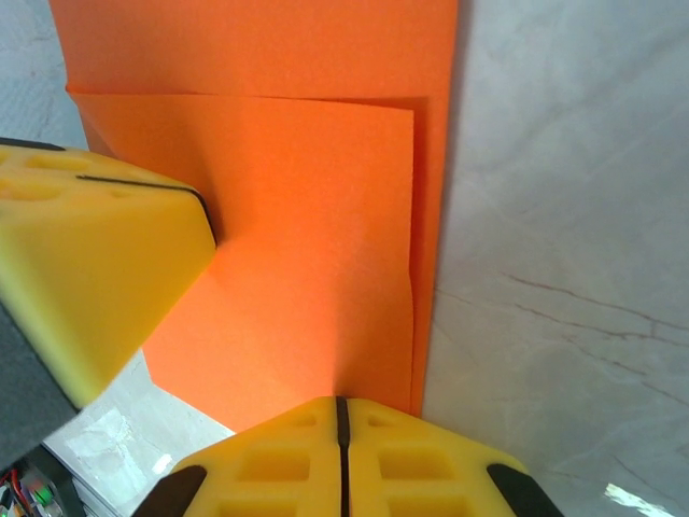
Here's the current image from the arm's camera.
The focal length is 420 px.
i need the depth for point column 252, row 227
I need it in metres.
about 0.083 m
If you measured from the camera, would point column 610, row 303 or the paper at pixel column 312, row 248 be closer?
point column 610, row 303
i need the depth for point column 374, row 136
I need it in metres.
about 0.061 m
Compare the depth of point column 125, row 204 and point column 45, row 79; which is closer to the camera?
point column 125, row 204
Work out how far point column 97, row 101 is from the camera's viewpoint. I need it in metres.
about 0.094 m
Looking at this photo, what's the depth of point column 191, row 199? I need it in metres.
about 0.083 m
